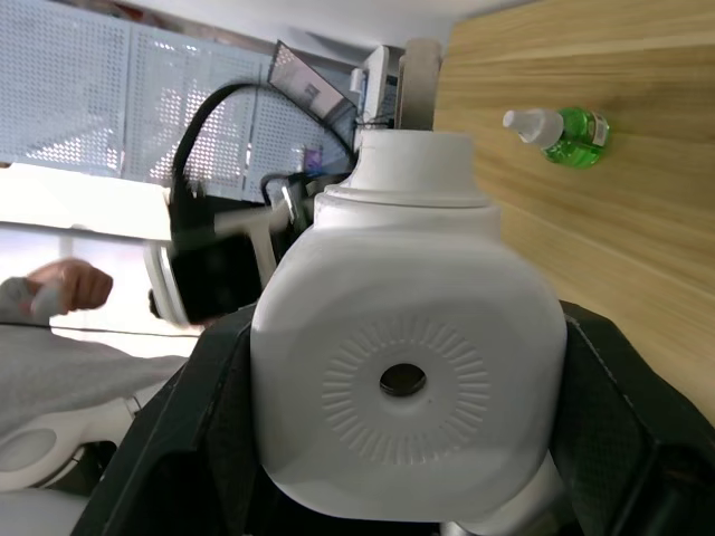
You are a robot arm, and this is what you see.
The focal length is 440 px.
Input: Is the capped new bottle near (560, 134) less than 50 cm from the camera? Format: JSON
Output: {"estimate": true}
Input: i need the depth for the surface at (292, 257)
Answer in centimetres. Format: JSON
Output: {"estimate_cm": 7.6}
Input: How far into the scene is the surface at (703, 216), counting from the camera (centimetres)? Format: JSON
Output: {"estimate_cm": 24.5}
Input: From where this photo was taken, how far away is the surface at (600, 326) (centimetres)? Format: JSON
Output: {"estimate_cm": 7.5}
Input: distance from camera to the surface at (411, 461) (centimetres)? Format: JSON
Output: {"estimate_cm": 8.0}
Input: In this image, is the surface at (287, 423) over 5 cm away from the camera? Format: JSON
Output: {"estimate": true}
